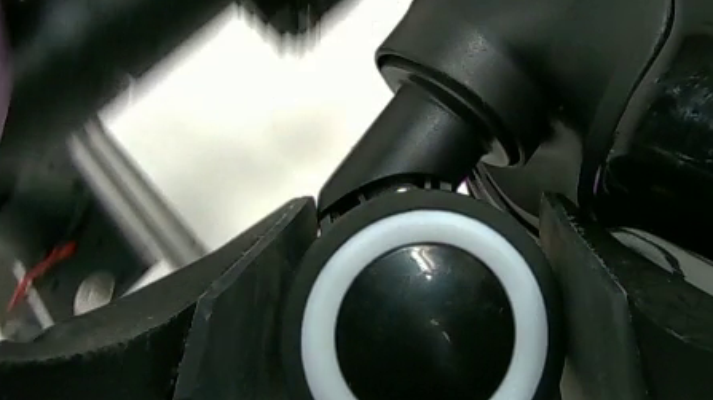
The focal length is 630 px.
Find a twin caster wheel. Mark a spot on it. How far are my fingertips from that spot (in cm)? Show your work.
Where the fingertips would meet: at (419, 210), depth ≈ 14.9 cm
Twin caster wheel: at (421, 337), depth ≈ 10.8 cm
Forward = object depth − fingertip depth = 10.8 − 14.9 = -4.1 cm
Right of the fingertips ≈ 0.2 cm
Down from the fingertips ≈ 1.7 cm
Distance = √(forward² + right² + down²) = √((-4.1)² + 0.2² + 1.7²) = 4.4 cm
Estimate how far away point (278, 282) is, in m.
0.11
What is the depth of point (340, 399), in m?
0.10
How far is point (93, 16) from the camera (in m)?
0.22
